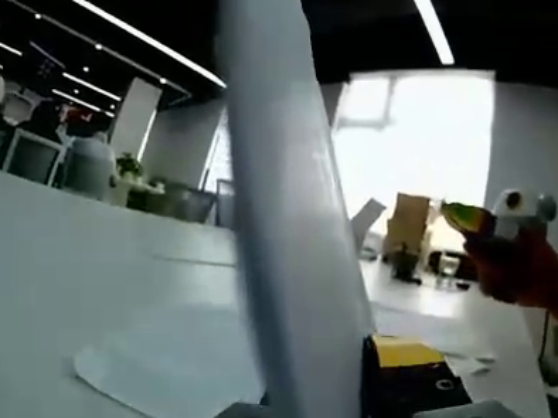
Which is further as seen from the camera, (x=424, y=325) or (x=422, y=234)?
(x=422, y=234)

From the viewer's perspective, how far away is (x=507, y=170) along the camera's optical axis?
191.2 centimetres

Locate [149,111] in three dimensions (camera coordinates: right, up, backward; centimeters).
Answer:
(-273.9, 188.3, -547.5)

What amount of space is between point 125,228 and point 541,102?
299.7 cm

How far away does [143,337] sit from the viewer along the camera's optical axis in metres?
0.219

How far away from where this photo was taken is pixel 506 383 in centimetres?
20.8

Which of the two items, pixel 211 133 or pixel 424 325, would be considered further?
pixel 211 133

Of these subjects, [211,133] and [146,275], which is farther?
[211,133]

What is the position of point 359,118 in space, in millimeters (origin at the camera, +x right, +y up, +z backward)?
(854, 1000, -3100)

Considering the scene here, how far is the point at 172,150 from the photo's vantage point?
5.838m

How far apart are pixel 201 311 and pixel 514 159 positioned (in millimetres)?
2593

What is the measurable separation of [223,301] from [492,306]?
0.729 metres

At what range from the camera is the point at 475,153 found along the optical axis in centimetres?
215.0

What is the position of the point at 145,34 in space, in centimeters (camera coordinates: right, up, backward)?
(-196.6, 222.8, -325.5)

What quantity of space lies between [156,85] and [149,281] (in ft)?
20.254

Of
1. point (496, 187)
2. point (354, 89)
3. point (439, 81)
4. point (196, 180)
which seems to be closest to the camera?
point (496, 187)

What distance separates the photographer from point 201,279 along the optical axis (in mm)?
452

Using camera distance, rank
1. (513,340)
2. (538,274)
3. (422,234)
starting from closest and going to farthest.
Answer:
1. (538,274)
2. (513,340)
3. (422,234)

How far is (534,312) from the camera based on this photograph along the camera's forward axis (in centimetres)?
154.1

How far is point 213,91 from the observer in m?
5.393

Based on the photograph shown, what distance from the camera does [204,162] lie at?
4932 mm

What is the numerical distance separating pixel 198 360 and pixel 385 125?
9.969 ft

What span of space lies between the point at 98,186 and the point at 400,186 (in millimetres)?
2663
